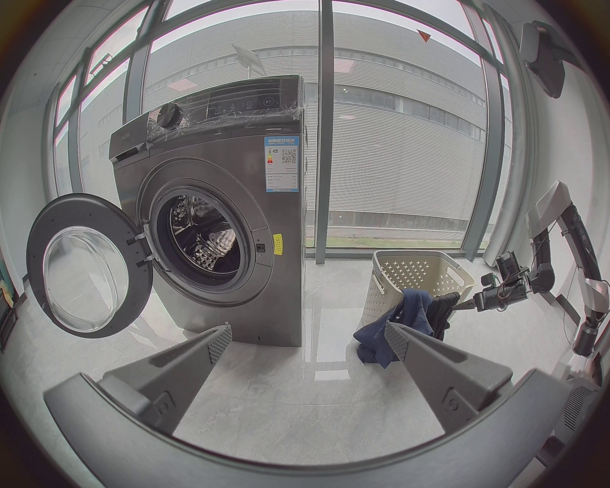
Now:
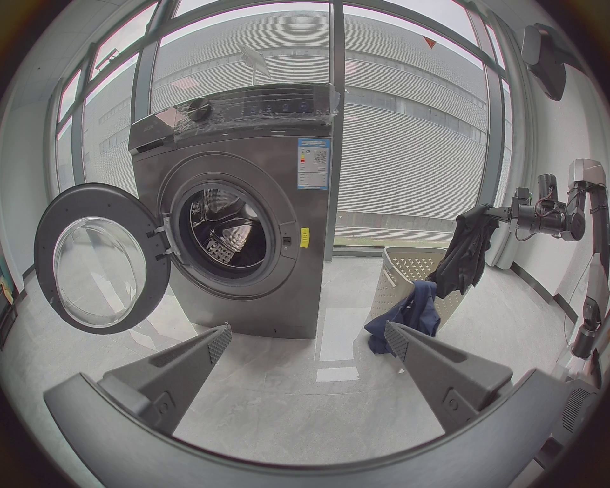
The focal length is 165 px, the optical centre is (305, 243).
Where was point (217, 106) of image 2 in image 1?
[184, 110]
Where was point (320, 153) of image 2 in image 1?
[289, 152]
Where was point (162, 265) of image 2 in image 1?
[143, 272]
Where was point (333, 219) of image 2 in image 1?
[324, 220]
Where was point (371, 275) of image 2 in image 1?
[365, 279]
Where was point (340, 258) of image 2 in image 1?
[334, 261]
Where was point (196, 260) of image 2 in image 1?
[176, 266]
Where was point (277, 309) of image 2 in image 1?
[258, 316]
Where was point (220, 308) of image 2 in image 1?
[204, 314]
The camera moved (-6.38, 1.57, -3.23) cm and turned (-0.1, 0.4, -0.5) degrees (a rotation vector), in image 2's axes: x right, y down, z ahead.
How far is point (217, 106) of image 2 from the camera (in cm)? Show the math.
In image 1: (184, 110)
Lens distortion: too large to triangulate
Depth by eye ≈ 27.4 cm
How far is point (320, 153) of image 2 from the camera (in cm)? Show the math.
In image 1: (289, 152)
Lens distortion: too large to triangulate
Depth by eye ≈ 32.6 cm
